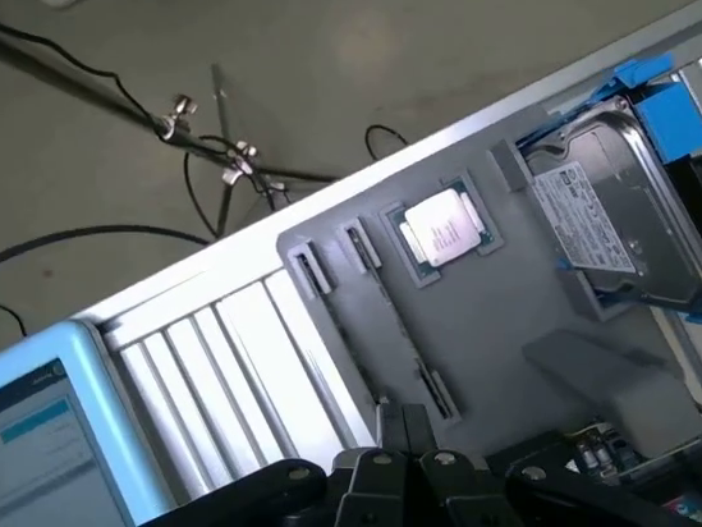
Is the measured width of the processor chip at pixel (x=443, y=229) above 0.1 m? No.
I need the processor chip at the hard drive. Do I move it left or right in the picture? right
